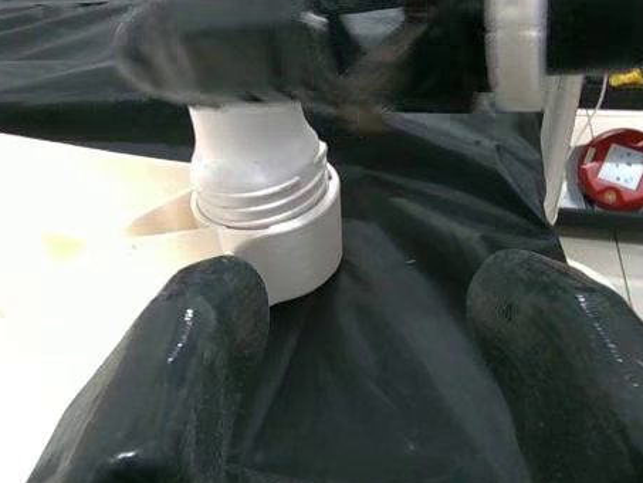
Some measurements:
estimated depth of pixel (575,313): 7.0 cm
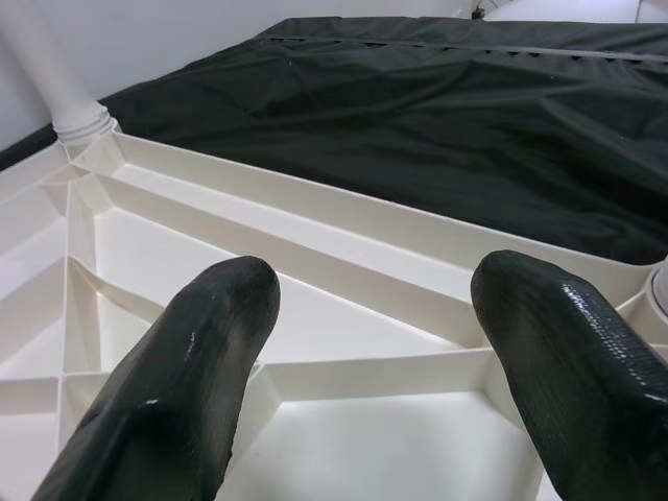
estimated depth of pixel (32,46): 35.7 cm
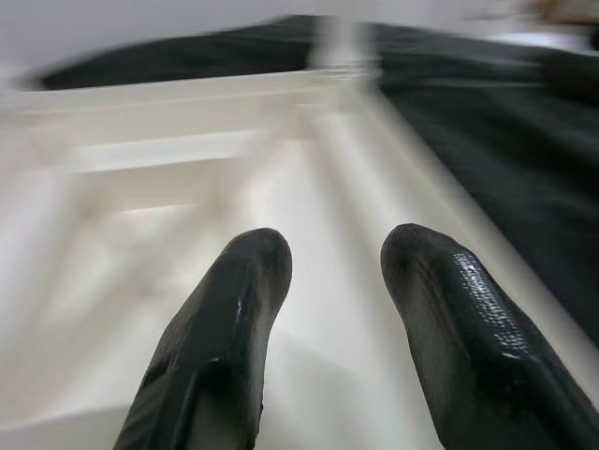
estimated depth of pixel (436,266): 7.1 cm
